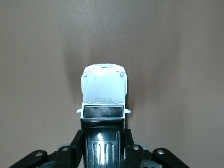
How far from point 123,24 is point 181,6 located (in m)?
0.070

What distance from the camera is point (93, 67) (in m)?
0.150

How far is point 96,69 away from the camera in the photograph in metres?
0.147

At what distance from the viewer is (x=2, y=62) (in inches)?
6.74

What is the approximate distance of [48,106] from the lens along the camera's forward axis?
181mm

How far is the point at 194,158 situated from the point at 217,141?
3.9 centimetres

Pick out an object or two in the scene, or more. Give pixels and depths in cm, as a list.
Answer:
- white jeep toy (103, 91): 14.6 cm

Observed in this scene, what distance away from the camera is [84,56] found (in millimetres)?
168

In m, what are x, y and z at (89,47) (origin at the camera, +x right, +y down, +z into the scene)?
(-0.029, -0.046, 0.166)

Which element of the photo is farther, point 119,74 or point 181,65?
point 181,65

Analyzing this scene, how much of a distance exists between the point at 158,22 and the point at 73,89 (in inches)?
5.21

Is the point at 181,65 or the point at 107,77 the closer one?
the point at 107,77

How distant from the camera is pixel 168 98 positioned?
0.176 m

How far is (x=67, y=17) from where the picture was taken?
16.0 centimetres

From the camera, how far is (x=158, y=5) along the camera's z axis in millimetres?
156

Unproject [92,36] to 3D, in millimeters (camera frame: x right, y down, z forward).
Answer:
(-24, -60, 163)

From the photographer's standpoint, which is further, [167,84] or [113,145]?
[167,84]

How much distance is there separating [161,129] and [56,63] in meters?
0.164
